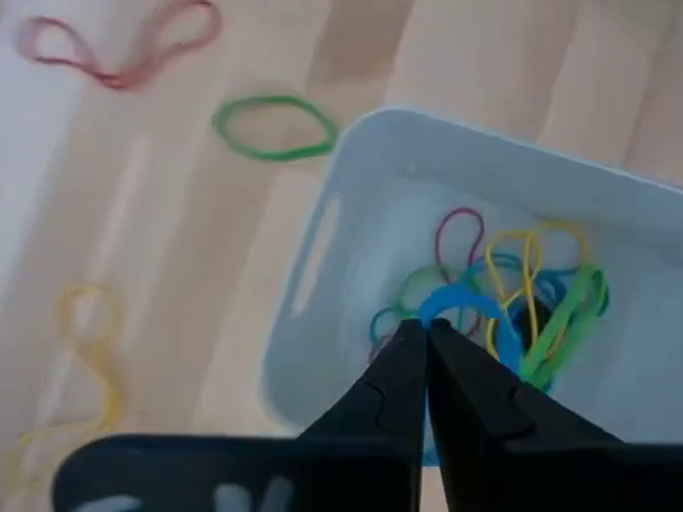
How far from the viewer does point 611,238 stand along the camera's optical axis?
23.2cm

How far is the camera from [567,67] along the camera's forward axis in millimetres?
255

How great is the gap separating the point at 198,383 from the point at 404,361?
0.220m

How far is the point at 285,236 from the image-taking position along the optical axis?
271 mm

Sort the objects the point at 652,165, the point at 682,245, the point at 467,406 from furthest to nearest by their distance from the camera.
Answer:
the point at 652,165 → the point at 682,245 → the point at 467,406

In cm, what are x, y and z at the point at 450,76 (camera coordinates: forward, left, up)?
(26.5, -6.4, 10.5)

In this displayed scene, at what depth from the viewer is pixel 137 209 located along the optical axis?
11.34 inches

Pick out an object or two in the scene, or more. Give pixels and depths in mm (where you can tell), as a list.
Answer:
- blue rubber band (473, 313)
- bin (333, 226): 216 mm

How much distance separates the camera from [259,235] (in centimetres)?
27.4

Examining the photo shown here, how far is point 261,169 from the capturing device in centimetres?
27.8

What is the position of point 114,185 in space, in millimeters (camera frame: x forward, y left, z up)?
(292, 140, 43)

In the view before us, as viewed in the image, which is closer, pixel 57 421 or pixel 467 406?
pixel 467 406

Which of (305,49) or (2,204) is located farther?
(2,204)

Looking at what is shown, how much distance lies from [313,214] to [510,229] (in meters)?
0.117

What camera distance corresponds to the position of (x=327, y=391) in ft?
0.743

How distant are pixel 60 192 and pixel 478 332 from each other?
268 millimetres

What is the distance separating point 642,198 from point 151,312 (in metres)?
0.262

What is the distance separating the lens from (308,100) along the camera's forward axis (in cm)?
27.8
